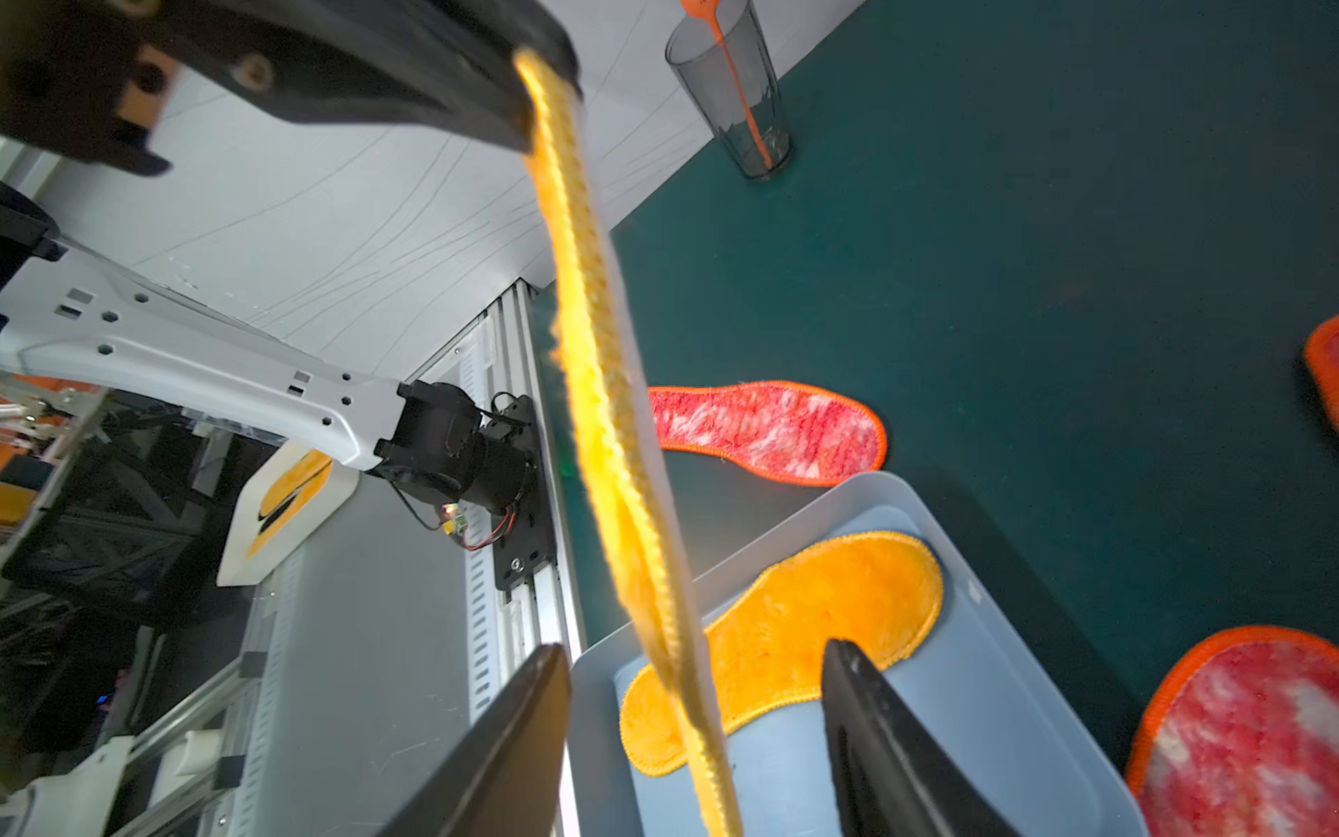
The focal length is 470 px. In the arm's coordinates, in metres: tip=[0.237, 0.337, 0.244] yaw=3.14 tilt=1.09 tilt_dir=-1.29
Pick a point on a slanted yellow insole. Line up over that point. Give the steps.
Slanted yellow insole: pixel (858, 588)
Where the gripper would land: (686, 675)
Offset right in the picture ≈ 0.002 m
Offset up in the picture ≈ 0.058 m
Picture right, in the arm's axes = (cos(yaw), sin(yaw)) = (cos(3.14), sin(3.14)) = (-1.000, 0.002)
Picture up, in the arm's axes = (-sin(yaw), cos(yaw)) = (-0.002, -1.000)
Move = offset right * picture right + offset up * picture up = 0.002 * (-1.000, 0.002) + 0.058 * (-0.002, -1.000) = (-0.002, -0.058) m
Goal = tip + move = (0.237, 0.337) + (-0.002, -0.058) = (0.235, 0.279) m
Distance to move = sqrt((-0.002)^2 + (-0.058)^2) = 0.058 m
Lined up before moving (within 0.02 m)? 0.058 >= 0.02, so no
